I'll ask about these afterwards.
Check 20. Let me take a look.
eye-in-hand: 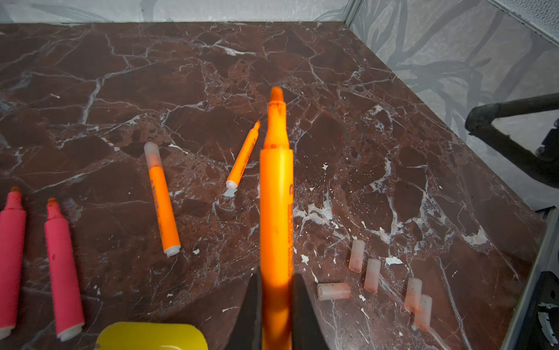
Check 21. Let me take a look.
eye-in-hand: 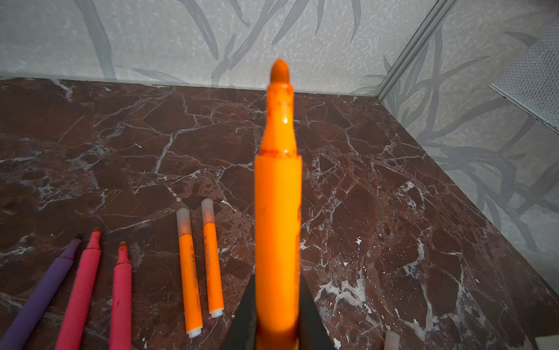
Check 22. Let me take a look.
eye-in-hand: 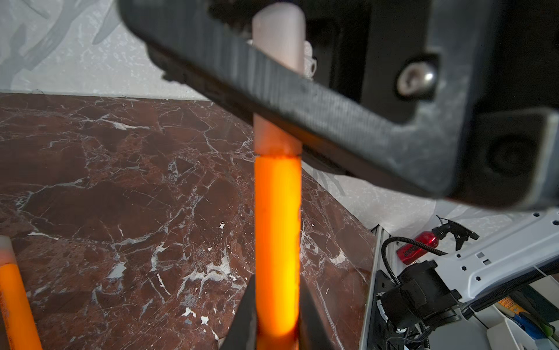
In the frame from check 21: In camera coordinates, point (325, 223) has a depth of 13.0 inches.
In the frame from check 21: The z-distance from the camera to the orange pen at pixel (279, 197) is 2.2 inches.
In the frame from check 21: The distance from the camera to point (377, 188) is 16.6 inches.
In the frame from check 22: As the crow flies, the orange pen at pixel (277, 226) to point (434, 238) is 27.0 inches.
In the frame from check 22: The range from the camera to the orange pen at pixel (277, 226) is 2.3 inches.
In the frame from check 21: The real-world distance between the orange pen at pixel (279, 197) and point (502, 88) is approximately 24.1 inches.
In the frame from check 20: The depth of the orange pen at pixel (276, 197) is 3.2 inches.
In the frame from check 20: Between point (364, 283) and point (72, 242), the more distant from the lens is point (364, 283).
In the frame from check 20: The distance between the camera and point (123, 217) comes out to 8.4 inches.
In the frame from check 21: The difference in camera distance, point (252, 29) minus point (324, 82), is -7.4 inches.
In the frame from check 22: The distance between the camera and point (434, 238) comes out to 21.9 inches.
